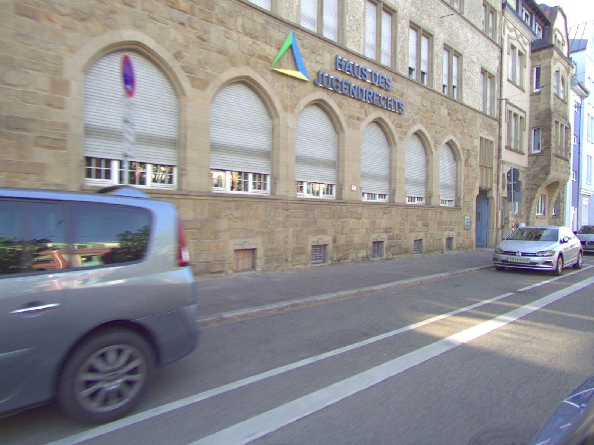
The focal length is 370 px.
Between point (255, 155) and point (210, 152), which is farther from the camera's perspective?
point (255, 155)

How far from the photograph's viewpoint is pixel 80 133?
21.4 feet

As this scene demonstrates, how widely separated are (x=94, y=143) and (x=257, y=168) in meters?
3.92

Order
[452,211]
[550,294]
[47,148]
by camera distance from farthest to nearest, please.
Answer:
[452,211] > [550,294] > [47,148]

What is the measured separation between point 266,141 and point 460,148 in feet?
35.8

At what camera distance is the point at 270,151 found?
9.83m

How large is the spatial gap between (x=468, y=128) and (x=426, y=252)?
6.38 m

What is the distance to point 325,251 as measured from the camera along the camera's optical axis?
11221 millimetres

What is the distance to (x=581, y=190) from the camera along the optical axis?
30.9m

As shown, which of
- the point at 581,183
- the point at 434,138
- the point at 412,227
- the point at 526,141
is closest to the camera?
the point at 412,227

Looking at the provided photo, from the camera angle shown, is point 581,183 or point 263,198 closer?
point 263,198

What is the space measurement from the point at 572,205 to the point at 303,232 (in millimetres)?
28125

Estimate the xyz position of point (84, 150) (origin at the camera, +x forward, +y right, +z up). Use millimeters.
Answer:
(6729, -4004, 1312)

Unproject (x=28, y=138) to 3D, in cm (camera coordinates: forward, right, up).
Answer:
(597, -452, 135)

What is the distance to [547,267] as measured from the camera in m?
10.9

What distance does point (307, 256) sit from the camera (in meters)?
10.5

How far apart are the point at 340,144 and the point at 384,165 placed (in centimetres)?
254

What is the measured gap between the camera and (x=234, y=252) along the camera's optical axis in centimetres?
910

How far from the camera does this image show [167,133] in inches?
311

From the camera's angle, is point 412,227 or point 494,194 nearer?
point 412,227

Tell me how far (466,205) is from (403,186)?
525cm

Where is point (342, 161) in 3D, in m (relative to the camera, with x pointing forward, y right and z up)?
(11.55, 1.42, 1.83)

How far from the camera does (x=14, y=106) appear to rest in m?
5.87
